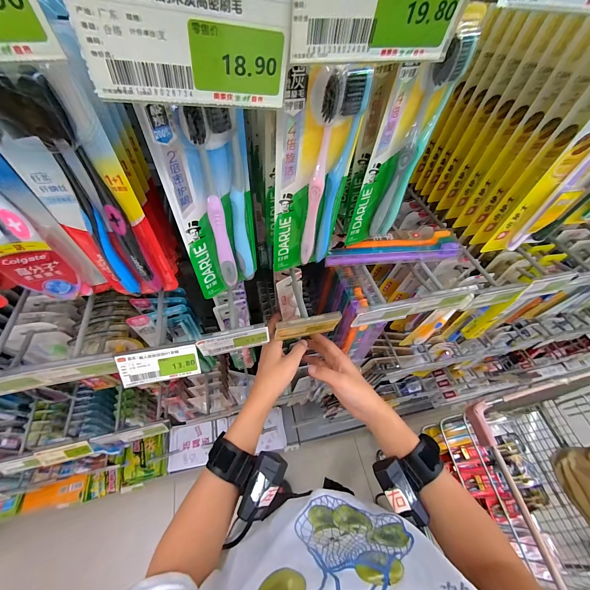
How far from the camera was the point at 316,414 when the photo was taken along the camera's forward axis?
1.159 meters

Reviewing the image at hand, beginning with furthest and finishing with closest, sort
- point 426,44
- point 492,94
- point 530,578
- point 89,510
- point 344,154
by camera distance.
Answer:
point 89,510
point 492,94
point 530,578
point 344,154
point 426,44

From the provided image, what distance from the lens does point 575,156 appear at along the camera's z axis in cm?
25.8

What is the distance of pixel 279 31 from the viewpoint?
0.113 metres

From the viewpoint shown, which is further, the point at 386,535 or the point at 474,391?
the point at 474,391

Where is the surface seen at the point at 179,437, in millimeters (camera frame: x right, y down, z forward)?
(-453, 556, 1053)

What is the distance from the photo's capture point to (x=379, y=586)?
207 mm

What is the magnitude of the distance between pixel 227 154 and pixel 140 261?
0.393 feet

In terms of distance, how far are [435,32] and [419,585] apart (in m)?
0.353

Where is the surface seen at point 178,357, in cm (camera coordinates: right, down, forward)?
(-13.0, 7.0, 30.1)

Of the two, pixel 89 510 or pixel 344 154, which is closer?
pixel 344 154

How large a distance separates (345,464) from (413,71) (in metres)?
1.304

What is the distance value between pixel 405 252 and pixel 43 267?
0.408 m

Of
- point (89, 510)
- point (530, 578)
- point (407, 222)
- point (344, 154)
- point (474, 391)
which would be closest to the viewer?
point (344, 154)

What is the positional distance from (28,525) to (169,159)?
4.886 feet

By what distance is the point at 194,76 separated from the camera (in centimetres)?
11.7

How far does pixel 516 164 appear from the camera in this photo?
29.5cm

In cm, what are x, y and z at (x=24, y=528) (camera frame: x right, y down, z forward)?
(-96.7, 83.4, 96.2)

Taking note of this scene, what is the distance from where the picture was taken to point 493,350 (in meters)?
0.654

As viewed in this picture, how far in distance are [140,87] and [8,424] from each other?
741mm

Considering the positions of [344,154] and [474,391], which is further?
[474,391]

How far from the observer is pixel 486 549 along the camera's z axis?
279mm

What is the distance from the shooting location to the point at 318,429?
1157 millimetres
